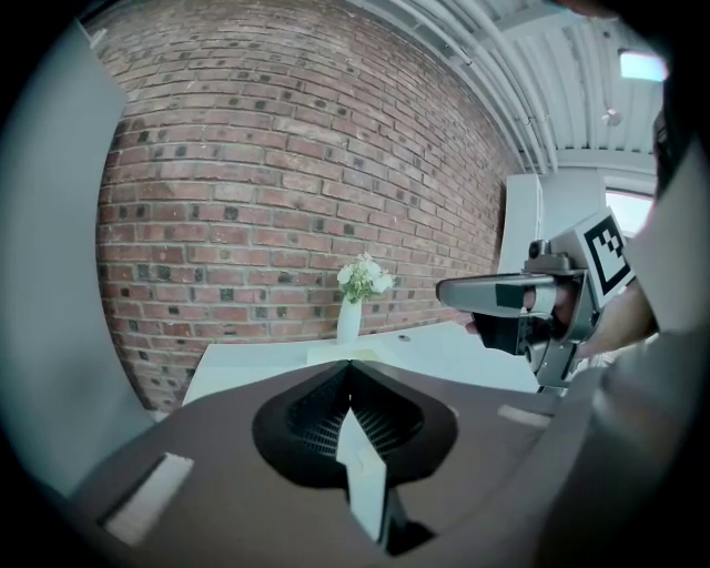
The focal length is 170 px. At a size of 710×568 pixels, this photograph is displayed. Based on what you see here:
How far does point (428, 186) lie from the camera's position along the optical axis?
2.183 feet

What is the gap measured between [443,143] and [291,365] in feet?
3.83

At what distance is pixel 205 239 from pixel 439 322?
3.847 ft

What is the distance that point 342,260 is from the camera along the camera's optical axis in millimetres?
568

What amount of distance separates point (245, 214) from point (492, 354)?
108.8 cm

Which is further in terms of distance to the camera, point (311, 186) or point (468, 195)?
point (468, 195)

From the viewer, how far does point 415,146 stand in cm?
58.6

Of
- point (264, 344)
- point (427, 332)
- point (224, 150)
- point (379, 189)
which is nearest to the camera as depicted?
point (224, 150)

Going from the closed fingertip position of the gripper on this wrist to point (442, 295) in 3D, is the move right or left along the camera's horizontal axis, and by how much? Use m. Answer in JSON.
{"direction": "right", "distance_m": 0.083}

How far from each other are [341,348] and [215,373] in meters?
0.35

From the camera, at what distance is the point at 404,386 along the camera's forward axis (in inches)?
2.54

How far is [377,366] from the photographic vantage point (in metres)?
0.10

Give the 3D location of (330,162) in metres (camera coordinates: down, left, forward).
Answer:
(-0.378, 0.071, 0.465)

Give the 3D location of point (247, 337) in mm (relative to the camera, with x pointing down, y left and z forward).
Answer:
(188, 343, 481)

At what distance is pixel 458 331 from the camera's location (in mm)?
827

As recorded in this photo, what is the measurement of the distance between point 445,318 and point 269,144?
3.967 ft

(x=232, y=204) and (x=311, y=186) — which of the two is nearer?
(x=232, y=204)

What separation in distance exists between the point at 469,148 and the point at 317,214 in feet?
3.58

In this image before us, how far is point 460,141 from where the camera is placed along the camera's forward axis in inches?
27.94

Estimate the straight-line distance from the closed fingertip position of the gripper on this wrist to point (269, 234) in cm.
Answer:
45.8

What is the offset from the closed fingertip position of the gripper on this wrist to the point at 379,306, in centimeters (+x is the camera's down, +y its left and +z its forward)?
(5.6, -10.8, 58.5)

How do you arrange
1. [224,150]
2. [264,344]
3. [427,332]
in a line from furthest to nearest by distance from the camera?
[427,332] > [264,344] > [224,150]

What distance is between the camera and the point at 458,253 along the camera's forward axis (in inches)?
34.56

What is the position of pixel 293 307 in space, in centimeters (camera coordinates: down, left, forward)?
(8.9, 19.5, 53.0)

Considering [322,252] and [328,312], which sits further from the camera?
[328,312]

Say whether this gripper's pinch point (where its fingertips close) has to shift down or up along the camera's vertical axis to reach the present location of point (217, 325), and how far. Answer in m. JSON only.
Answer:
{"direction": "down", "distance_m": 0.087}

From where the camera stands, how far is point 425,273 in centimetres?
77.7
